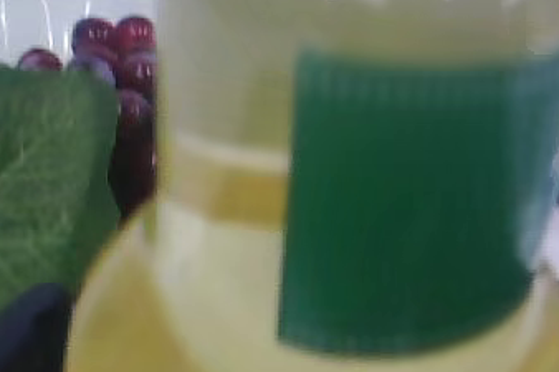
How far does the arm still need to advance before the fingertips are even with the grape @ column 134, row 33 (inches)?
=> 7.1 in
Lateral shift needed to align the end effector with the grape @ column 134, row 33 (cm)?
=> 5.8 cm left
